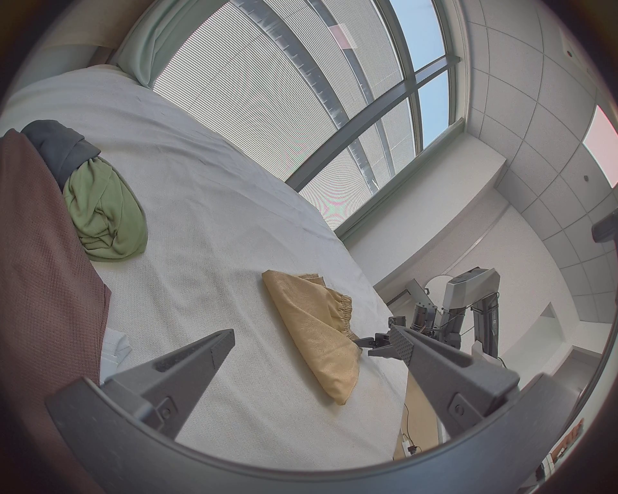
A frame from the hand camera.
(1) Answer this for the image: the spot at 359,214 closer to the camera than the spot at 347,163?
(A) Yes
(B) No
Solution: (B) No
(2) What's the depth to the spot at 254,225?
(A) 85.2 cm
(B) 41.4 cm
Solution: (B) 41.4 cm
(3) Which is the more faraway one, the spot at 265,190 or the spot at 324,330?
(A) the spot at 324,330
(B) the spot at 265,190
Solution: (B) the spot at 265,190
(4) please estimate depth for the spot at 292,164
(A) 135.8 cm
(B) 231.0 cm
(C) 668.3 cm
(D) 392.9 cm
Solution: (A) 135.8 cm
